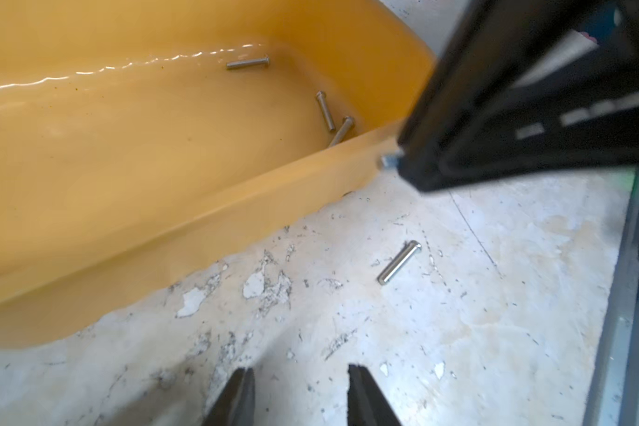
tool tip to the aluminium rail near [629, 310] along axis (centimeters) = 8.3
the loose pin-like screw near [398, 262] left/right from fingers (centimeters) = right 5.1
jaw tips to the loose pin-like screw near [398, 262] forward along the approach axis (centimeters) = 7.9
the aluminium rail near [629, 310] L/R of the fingertips = right
